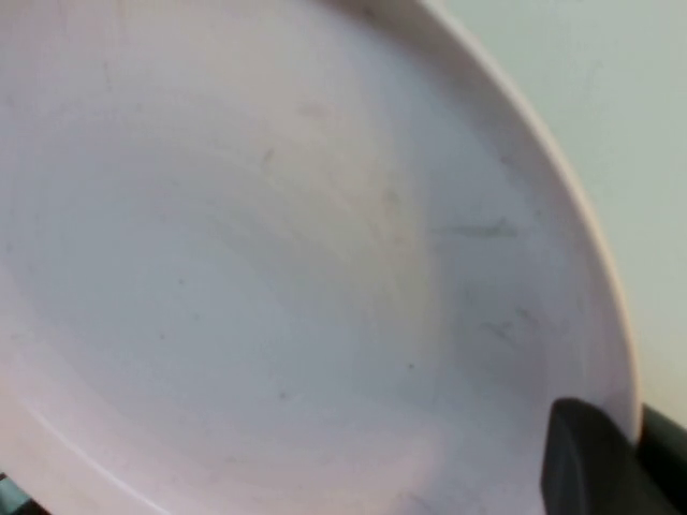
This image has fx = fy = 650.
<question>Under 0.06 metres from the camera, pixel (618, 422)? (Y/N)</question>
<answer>N.</answer>
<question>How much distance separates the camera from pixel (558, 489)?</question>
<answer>0.105 metres.</answer>
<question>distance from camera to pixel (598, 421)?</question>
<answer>0.102 metres.</answer>
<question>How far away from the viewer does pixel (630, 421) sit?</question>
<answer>0.102 metres.</answer>
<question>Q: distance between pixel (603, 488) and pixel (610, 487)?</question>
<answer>0.001 metres.</answer>
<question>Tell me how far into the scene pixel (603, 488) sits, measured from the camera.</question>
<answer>0.084 metres.</answer>
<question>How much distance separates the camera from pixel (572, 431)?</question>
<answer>0.100 metres.</answer>
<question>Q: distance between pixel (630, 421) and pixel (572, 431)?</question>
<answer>0.010 metres.</answer>
